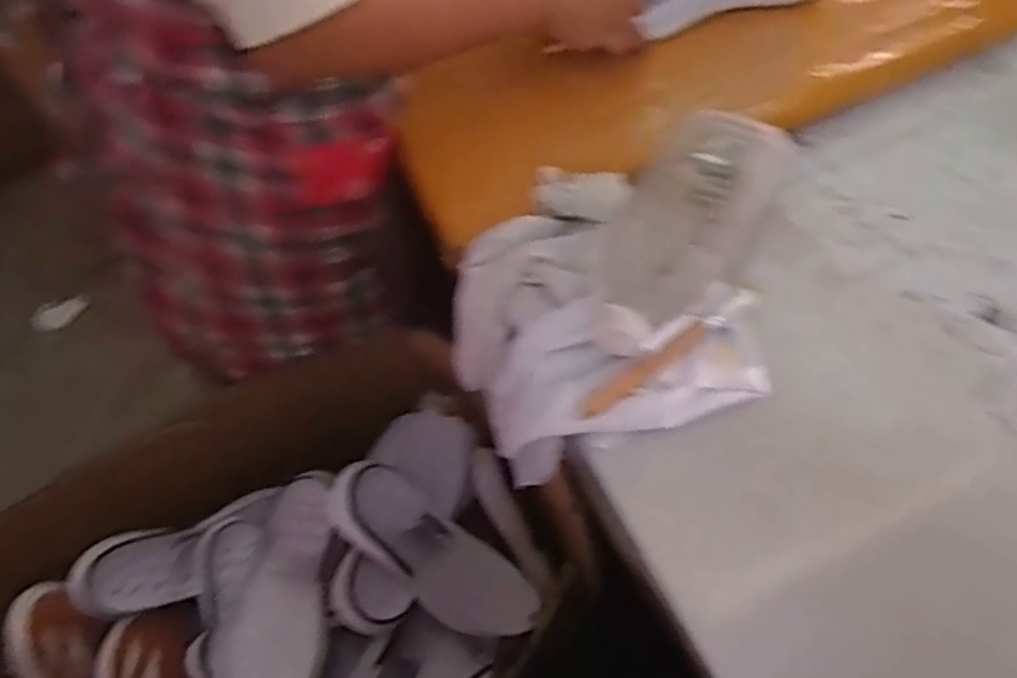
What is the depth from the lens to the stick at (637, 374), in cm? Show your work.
Opposite edges: (581, 414), (705, 324)
Real size across the line of sight ≈ 11.2 cm
Size in the image = √((705 − 581)² + (414 − 324)²) = 153 px
Focal length ≈ 720 px
Depth = focal length × real size / size in the image = 720 × 11.2 / 153 = 52.7 cm
